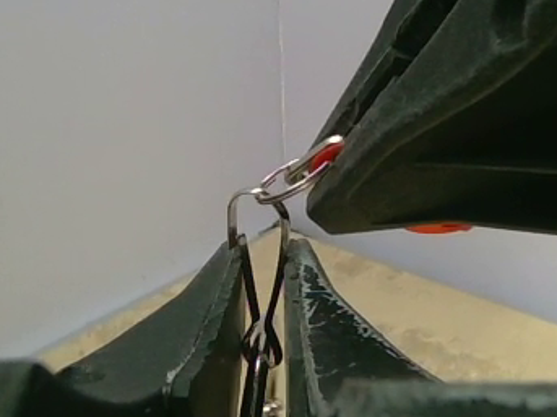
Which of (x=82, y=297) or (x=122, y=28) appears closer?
(x=122, y=28)

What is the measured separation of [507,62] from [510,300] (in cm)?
76.6

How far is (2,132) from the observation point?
0.631 m

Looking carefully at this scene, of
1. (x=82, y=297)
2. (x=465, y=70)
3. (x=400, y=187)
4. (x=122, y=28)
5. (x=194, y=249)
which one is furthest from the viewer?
(x=194, y=249)

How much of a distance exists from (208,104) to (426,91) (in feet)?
2.474

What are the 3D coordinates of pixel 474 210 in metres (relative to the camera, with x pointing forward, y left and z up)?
(0.122, -0.038, 0.000)

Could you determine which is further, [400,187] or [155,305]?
[155,305]

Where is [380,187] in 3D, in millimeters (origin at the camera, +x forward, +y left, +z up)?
(119, -19, 4)

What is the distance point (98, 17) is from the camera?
0.674 m

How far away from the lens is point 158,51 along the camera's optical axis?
0.744 metres

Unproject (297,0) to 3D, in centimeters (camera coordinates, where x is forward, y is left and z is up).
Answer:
(85.5, -2.7, 28.8)

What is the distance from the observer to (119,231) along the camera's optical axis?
77.0 cm

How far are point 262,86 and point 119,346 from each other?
82.8cm

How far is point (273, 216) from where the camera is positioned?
981 millimetres

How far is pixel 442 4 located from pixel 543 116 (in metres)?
0.024

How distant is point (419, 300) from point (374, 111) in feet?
2.231

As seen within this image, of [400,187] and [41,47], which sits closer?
[400,187]

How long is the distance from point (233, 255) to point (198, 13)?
27.45 inches

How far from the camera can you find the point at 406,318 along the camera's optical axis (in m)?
0.727

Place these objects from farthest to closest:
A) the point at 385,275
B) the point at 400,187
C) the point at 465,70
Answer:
the point at 385,275 > the point at 400,187 > the point at 465,70

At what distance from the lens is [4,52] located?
61.0cm

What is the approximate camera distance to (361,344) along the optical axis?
0.281 feet

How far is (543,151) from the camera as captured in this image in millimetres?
99
